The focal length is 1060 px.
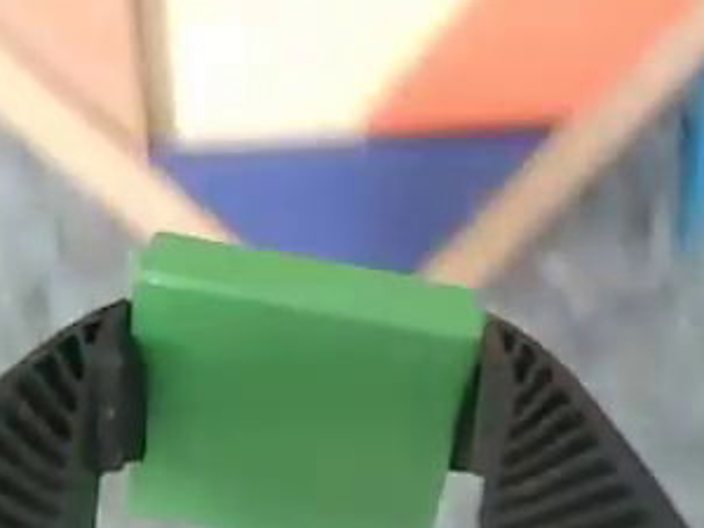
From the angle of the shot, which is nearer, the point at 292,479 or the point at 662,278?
the point at 292,479

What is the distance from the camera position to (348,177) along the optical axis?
18.4 cm

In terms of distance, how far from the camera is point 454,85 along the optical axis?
180 millimetres

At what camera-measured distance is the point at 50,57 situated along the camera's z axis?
0.17 meters

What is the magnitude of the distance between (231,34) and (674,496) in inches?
5.02

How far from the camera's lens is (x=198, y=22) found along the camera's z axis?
17.4 cm

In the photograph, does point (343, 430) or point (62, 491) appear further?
point (343, 430)

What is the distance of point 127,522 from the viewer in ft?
0.70

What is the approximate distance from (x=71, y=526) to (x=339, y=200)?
0.10 metres

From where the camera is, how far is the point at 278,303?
0.379 feet

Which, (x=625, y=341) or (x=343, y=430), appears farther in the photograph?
(x=625, y=341)

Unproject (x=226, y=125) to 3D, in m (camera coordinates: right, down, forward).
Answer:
(-0.022, -0.024, 0.181)

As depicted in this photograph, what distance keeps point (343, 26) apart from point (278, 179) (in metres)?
0.03

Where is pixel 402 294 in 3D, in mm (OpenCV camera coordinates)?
(6, 3, 120)

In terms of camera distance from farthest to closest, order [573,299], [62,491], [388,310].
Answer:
[573,299] > [388,310] > [62,491]

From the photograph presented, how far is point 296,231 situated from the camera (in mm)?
186

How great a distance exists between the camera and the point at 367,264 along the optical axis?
18.9 centimetres

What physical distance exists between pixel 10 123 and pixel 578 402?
0.11 meters

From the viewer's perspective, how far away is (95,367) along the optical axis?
0.11m

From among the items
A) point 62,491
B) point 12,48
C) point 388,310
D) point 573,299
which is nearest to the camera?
point 62,491

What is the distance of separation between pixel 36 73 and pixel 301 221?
5.2 centimetres

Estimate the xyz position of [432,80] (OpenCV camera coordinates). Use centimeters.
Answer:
(1.4, -3.1, 18.0)
